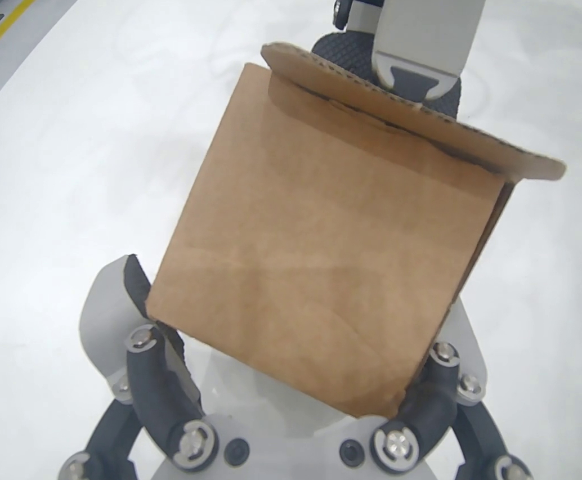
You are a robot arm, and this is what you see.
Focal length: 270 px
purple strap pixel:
not found
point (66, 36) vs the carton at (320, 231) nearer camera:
the carton at (320, 231)
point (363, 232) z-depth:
8 centimeters
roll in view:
no
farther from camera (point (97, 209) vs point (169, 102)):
point (169, 102)
